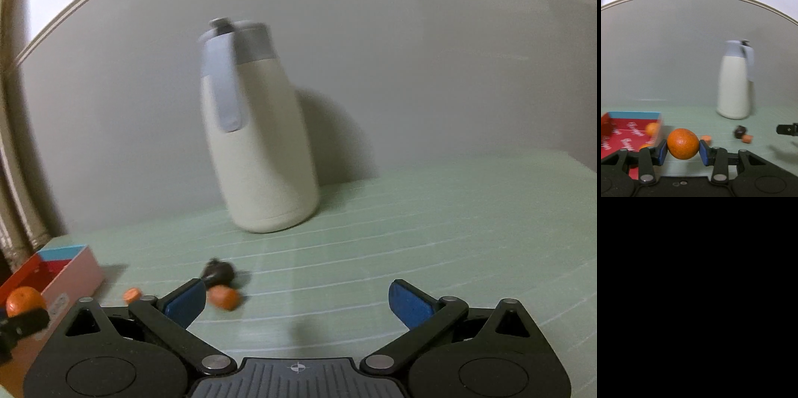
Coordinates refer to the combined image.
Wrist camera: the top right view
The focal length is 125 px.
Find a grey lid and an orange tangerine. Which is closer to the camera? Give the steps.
Grey lid: pixel (732, 49), depth ≈ 33.3 cm
Orange tangerine: pixel (683, 144), depth ≈ 12.9 cm
Comparison: 12.9 < 33.3
Answer: orange tangerine
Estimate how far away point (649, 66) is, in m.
0.49
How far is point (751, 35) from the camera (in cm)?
42.2
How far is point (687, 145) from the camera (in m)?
0.13
